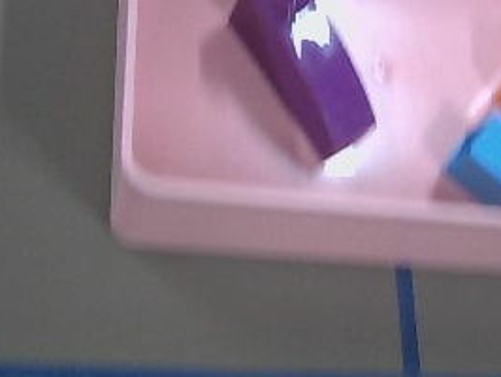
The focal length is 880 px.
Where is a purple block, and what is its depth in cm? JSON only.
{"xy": [290, 36], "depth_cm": 45.3}
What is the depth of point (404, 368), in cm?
45.6
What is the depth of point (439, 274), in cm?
47.9
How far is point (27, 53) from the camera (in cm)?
44.4
